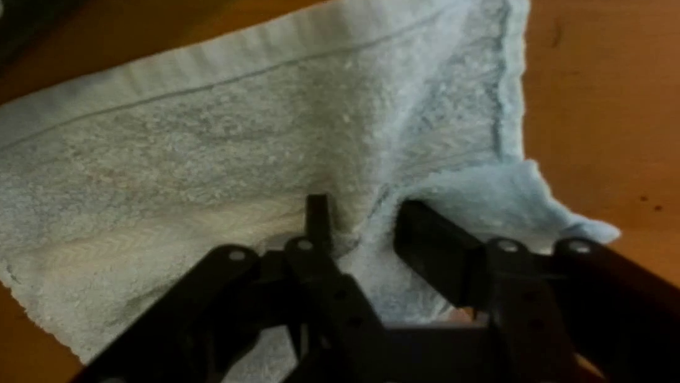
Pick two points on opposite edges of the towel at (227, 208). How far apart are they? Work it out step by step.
True size ≈ 21.1 cm
Opposite edges: (8, 287), (523, 102)
Apparent size = sqrt((523 - 8)^2 + (287 - 102)^2) = 547 px
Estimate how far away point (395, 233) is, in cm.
16.1
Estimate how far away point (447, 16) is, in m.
0.122
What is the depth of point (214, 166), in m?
0.152
